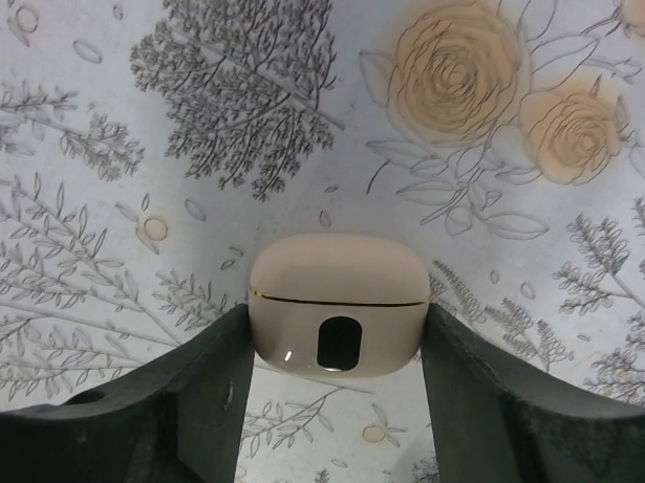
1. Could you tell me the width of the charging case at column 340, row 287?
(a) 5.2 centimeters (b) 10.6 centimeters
a
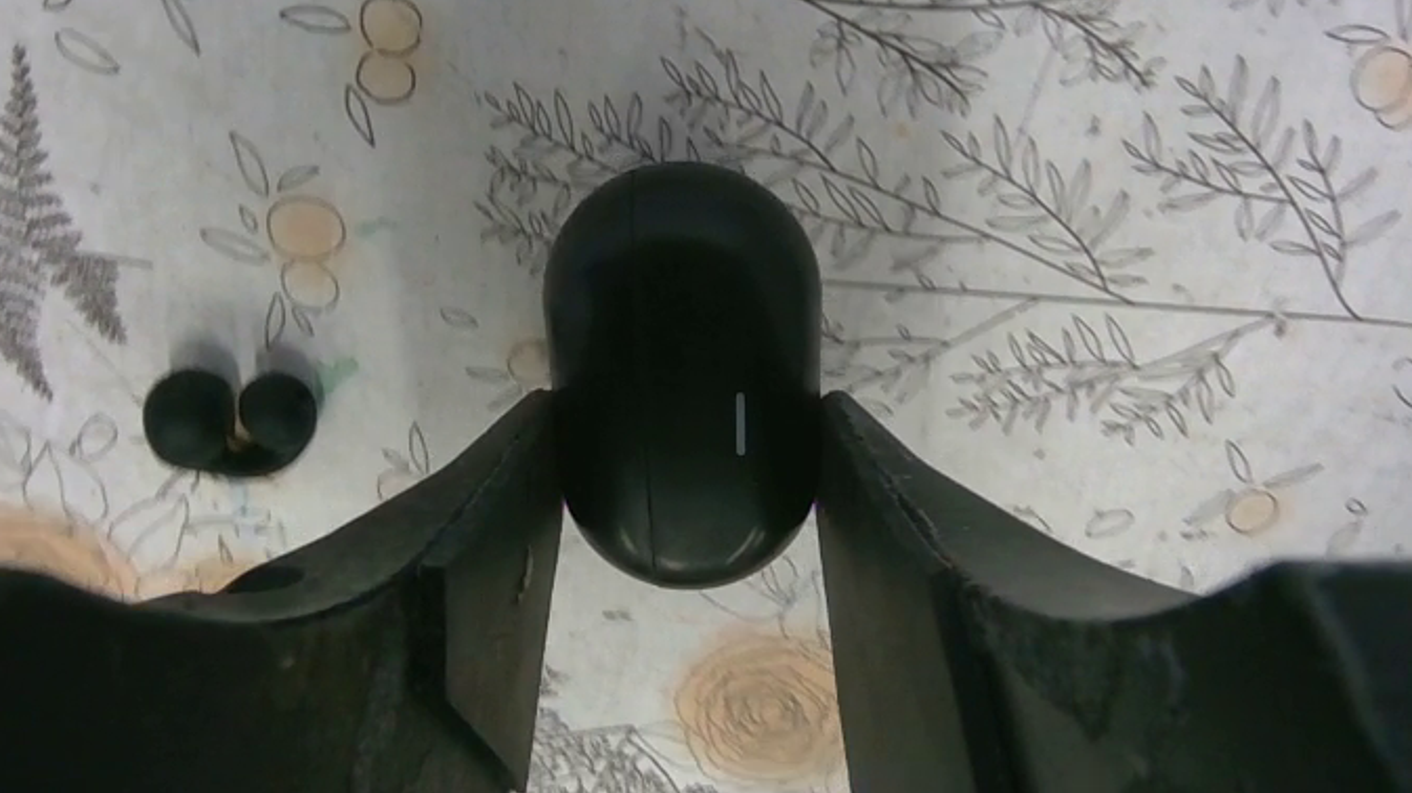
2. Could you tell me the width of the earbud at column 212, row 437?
1.5 centimeters
